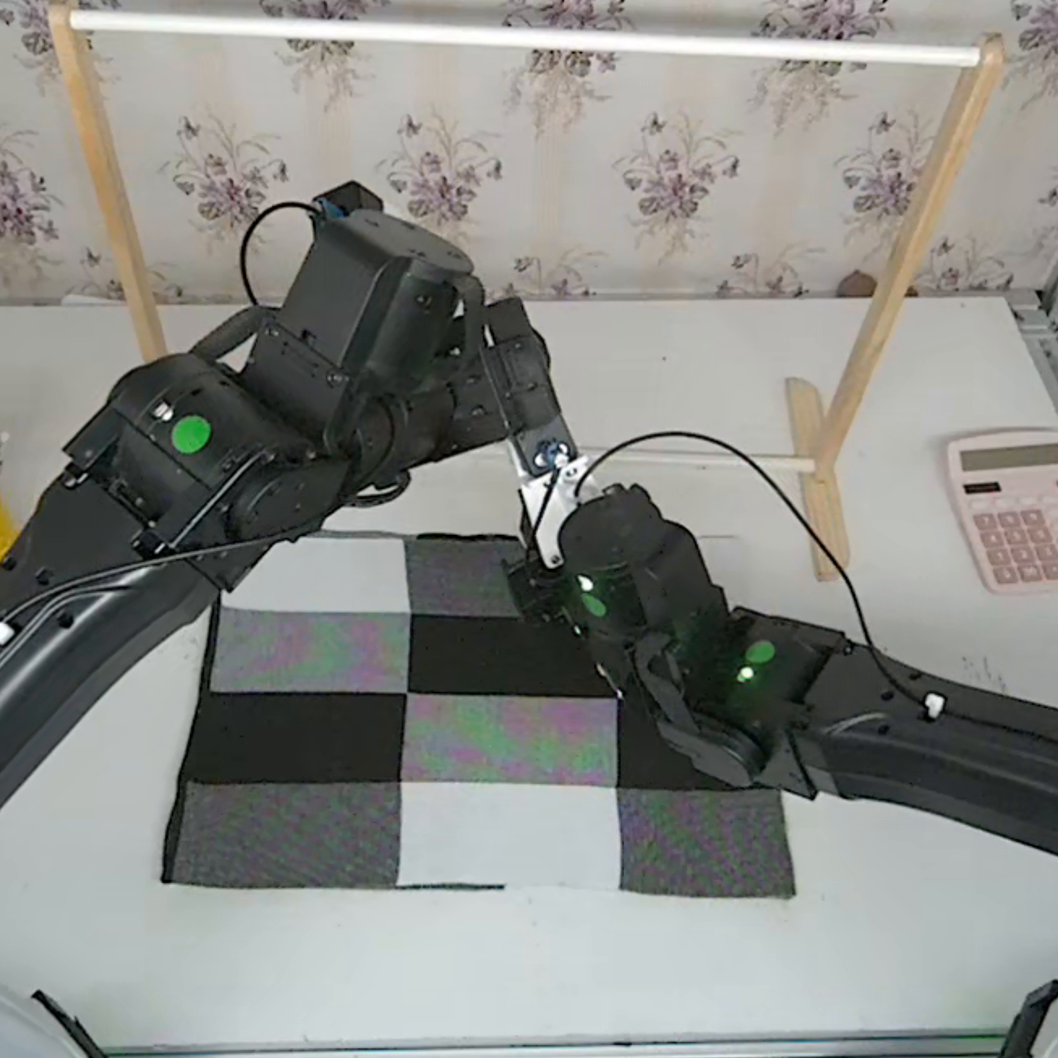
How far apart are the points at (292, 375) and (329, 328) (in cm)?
2.7
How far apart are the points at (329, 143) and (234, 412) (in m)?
0.738
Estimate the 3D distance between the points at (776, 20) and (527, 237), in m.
0.317
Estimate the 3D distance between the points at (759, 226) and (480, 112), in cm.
31.6
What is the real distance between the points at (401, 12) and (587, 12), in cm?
16.4
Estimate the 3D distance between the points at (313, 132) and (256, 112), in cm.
5.6
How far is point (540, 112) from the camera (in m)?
1.123
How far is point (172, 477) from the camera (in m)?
0.435
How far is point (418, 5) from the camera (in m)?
1.034
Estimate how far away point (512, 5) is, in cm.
103.9
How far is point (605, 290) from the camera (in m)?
1.267
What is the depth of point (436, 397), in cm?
57.2
